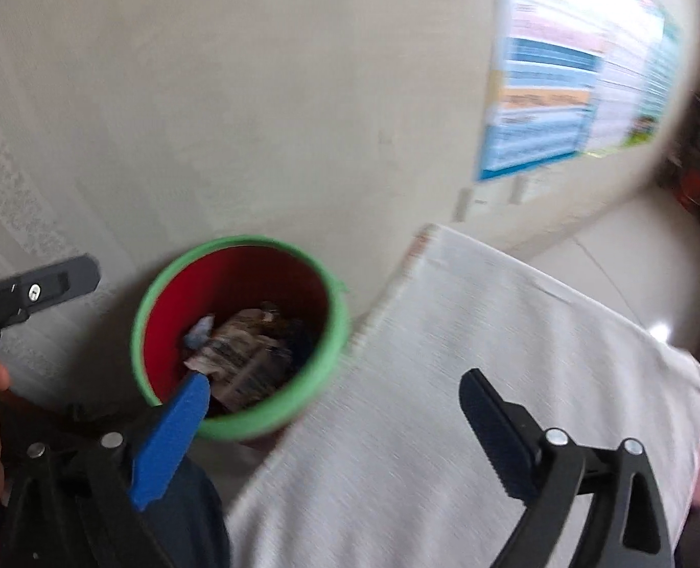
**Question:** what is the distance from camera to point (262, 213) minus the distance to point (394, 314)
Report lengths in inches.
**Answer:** by 3.0 in

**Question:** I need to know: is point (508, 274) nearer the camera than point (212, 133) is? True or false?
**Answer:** False

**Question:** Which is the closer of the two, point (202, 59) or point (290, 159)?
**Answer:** Going with point (202, 59).

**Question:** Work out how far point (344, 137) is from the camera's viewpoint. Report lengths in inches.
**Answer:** I'd say 14.4 in.

